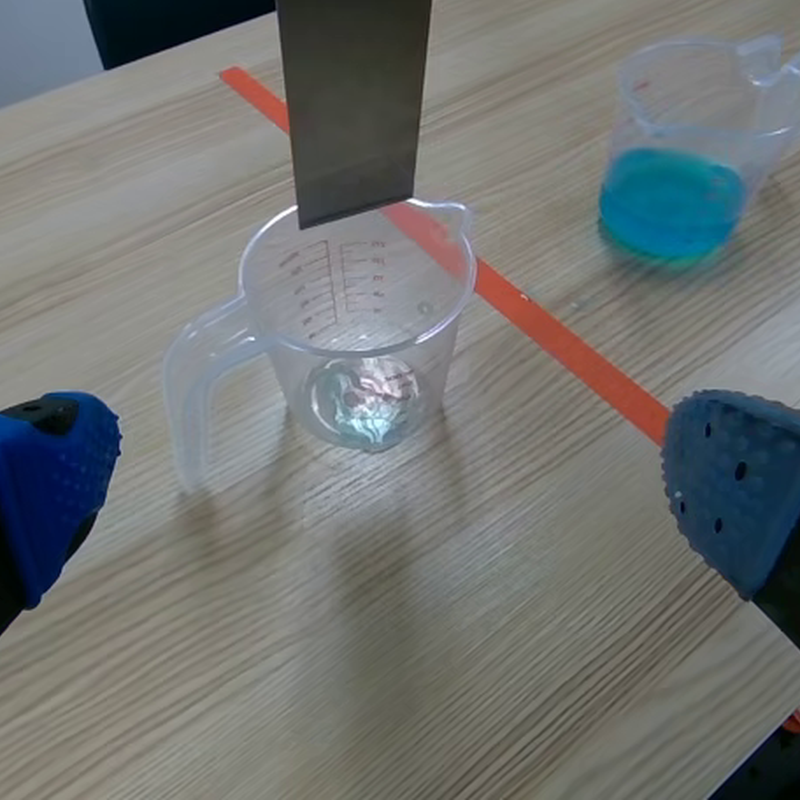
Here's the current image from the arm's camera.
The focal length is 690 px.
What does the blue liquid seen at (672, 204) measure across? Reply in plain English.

About 73mm, judging by the image.

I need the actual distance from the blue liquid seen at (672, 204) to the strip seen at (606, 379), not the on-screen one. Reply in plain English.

Roughly 104mm in a straight line.

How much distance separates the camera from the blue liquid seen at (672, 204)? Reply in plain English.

Approximately 360mm.

